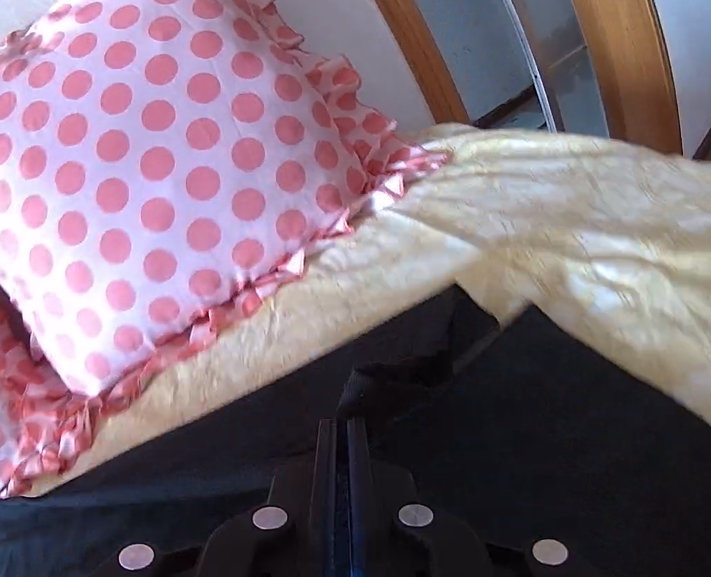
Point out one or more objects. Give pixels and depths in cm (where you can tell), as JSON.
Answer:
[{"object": "yellow patterned bedspread", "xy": [657, 248], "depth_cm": 20.4}, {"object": "pants", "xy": [399, 377]}, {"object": "black cloth", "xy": [552, 429], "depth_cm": 15.9}]

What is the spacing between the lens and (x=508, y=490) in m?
0.149

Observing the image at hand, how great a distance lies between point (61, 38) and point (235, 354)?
337 mm

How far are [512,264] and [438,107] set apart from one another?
1.516 ft

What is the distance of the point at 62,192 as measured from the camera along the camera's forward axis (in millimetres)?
291

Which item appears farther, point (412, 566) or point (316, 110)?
point (316, 110)

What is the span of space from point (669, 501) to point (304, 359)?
0.736 feet

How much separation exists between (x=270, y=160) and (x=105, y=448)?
0.937 ft

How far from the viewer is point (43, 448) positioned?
1.048 feet

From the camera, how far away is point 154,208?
1.048 ft

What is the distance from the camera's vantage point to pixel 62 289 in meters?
0.315

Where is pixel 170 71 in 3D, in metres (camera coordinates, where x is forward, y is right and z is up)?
(0.307, -0.153, 0.187)

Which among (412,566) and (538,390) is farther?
(538,390)

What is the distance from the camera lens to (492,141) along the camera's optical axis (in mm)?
383

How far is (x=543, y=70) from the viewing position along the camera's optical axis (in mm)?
1117

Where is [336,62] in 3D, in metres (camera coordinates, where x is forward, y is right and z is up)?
(0.423, -0.018, 0.247)

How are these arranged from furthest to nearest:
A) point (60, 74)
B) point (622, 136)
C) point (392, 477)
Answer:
point (622, 136), point (60, 74), point (392, 477)

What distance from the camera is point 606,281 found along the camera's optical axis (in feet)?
0.681
